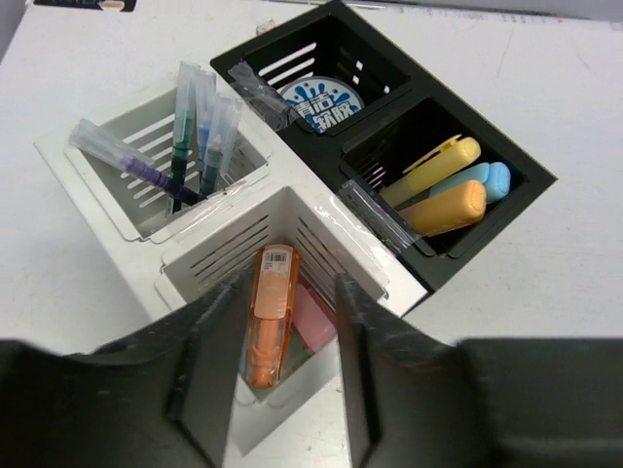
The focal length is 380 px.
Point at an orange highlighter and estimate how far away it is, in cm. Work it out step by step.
Location: (277, 260)
Edges: (260, 387), (281, 244)
Apparent size = √((281 − 260)² + (387 − 244)²) = 145 px
Real size ≈ 8.4 cm
Distance = focal length × real size / apparent size = 380 × 8.4 / 145 = 22.0 cm
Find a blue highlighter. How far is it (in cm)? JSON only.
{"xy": [494, 175], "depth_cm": 20.9}
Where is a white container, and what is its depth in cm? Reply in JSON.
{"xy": [169, 260], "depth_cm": 17.6}
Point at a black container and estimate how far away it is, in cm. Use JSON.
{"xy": [410, 114], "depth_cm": 23.0}
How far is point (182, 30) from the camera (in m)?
0.426
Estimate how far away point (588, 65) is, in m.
0.451
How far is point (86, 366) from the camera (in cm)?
4.3
